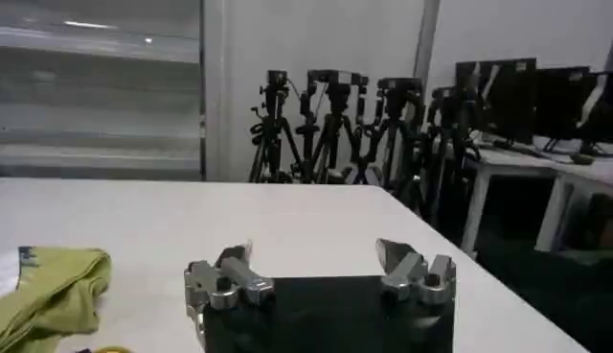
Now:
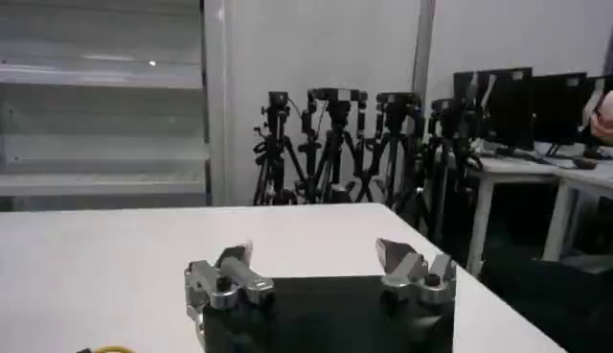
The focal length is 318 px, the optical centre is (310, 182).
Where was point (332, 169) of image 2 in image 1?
[329, 153]
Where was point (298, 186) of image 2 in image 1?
[294, 169]
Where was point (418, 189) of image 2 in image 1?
[414, 177]
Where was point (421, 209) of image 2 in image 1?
[417, 198]
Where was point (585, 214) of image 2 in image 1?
[577, 209]
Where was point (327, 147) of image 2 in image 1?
[325, 130]
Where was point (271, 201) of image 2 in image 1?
[266, 182]
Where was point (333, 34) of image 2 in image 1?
[337, 15]
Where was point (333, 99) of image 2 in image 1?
[333, 81]
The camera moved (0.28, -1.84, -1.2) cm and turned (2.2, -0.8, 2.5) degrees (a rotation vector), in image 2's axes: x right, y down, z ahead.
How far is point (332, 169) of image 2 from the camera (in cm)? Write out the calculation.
Match in image 1: (329, 153)
Lens distortion: small
With the camera's turn undone = (329, 153) rotated by (-2.2, 0.8, -2.5) degrees = (332, 164)
Parallax in y = 164 - 169 = -5 px, too small to triangulate
Depth by eye ≈ 140.2 cm
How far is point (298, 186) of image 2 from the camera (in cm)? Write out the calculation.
Match in image 1: (294, 169)
Lens distortion: small
With the camera's turn undone = (294, 169) rotated by (-2.2, 0.8, -2.5) degrees = (298, 182)
Parallax in y = 182 - 186 = -4 px, too small to triangulate
Depth by eye ≈ 135.2 cm
